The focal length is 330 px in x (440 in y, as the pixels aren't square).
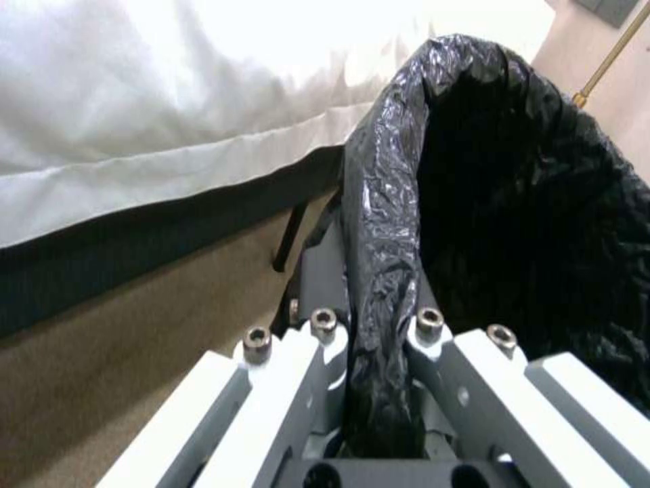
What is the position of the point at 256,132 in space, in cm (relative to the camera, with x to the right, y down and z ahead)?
(-5.6, -6.8, 27.6)

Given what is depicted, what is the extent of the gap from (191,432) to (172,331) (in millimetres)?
538

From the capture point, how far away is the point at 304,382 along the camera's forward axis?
7.6cm

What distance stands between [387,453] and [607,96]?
1.447m

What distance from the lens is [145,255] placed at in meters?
0.335

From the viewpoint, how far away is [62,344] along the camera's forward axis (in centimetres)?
46.1

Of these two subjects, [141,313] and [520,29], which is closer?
[141,313]

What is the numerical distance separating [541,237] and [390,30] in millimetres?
239

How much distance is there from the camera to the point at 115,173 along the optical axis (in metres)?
0.207

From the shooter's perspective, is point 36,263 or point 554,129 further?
point 36,263

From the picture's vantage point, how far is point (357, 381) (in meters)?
0.091

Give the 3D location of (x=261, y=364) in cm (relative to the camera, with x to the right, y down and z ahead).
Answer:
(-1.6, 2.4, 8.5)

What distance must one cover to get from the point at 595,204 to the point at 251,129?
238mm

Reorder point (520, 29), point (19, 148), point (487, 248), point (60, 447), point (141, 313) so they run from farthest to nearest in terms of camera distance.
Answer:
point (520, 29) → point (141, 313) → point (60, 447) → point (487, 248) → point (19, 148)

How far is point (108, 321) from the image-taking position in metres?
0.508

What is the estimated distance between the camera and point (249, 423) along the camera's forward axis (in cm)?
6.5

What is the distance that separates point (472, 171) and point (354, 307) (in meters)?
0.130

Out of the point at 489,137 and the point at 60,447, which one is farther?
the point at 60,447

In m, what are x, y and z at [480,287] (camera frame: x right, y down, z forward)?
(0.110, 0.024, 0.230)

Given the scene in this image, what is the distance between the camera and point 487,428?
0.070 m

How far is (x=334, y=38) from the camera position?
0.288 m

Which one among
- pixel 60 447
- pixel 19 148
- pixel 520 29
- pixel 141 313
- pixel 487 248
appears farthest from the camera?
pixel 520 29

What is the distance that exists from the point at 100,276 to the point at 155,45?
8.22 inches
